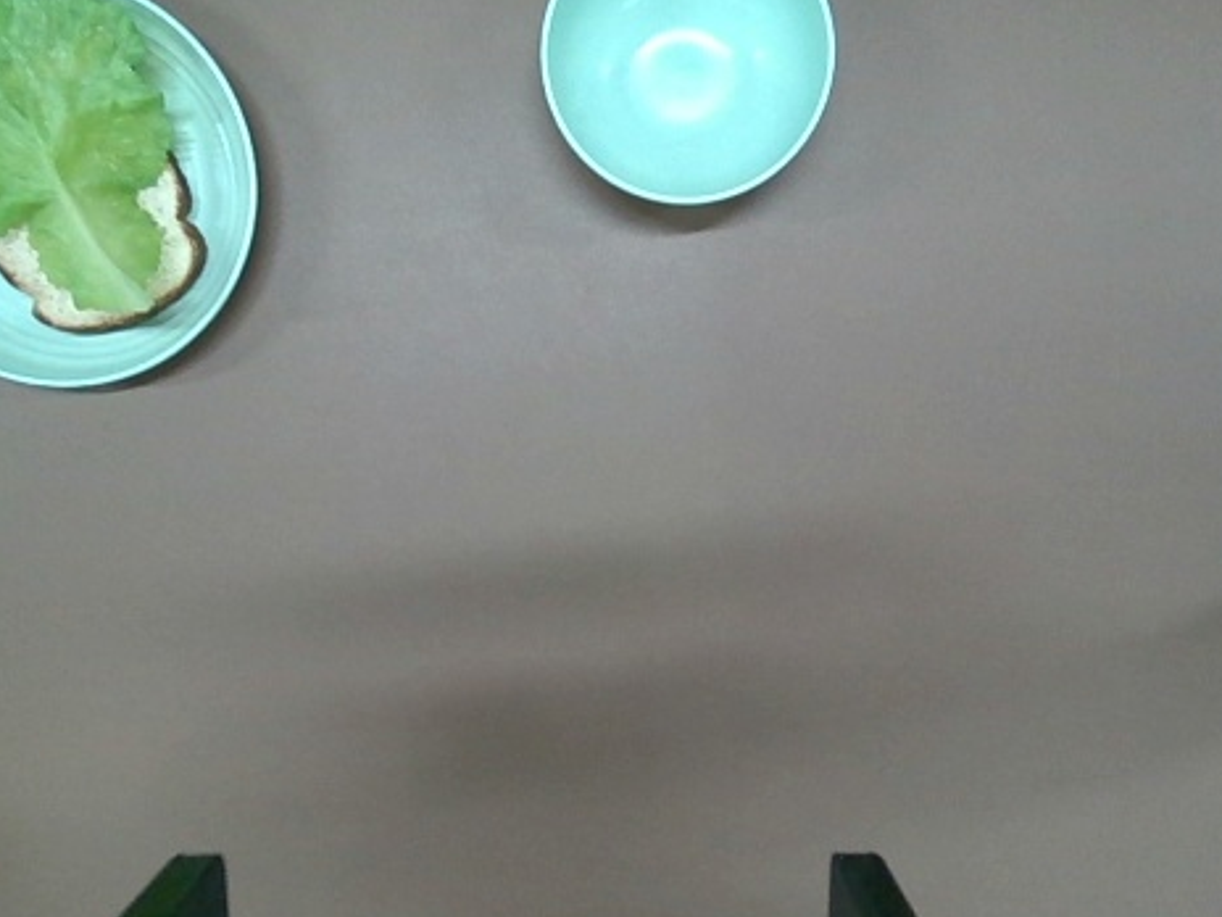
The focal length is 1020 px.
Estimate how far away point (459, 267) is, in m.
0.53
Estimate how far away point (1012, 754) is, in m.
0.57
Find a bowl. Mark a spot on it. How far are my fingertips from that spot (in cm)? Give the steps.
Where the fingertips would meet: pixel (531, 877), depth: about 16.4 cm
Bowl: pixel (688, 19), depth: about 50.0 cm
Forward = object depth - fingertip depth = 50.0 - 16.4 = 33.6 cm
Right of the fingertips: about 5.6 cm
Down from the fingertips: about -29.4 cm
Straight-line distance = sqrt(forward^2 + right^2 + down^2) = sqrt(33.6^2 + 5.6^2 + (-29.4)^2) = 45.0 cm
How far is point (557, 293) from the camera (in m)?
0.53
